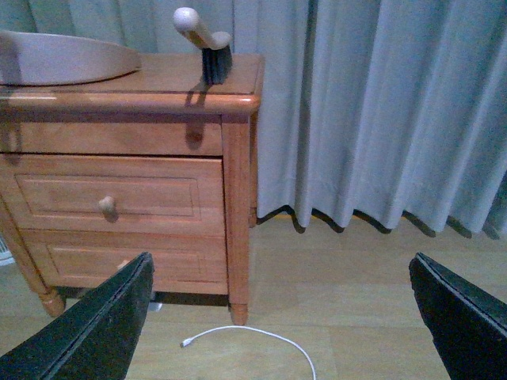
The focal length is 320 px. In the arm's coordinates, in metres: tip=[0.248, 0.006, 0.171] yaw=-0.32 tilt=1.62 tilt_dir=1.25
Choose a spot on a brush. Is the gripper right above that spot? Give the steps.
Brush: pixel (207, 43)
Where the gripper would land: below the picture
Offset right in the picture ≈ -0.065 m
Offset up in the picture ≈ 0.375 m
Picture right, in the arm's axes = (cos(yaw), sin(yaw)) = (cos(-0.32), sin(-0.32)) = (0.949, -0.315)
Picture up, in the arm's axes = (-sin(yaw), cos(yaw)) = (0.315, 0.949)
Move = offset right * picture right + offset up * picture up = -0.065 * (0.949, -0.315) + 0.375 * (0.315, 0.949) = (0.056, 0.376) m
Target = tip + move = (0.248, 0.006) + (0.056, 0.376) = (0.304, 0.382) m
Distance to move = sqrt(0.056^2 + 0.376^2) = 0.380 m
Lined up (within 0.02 m)? 0.380 >= 0.02, so no
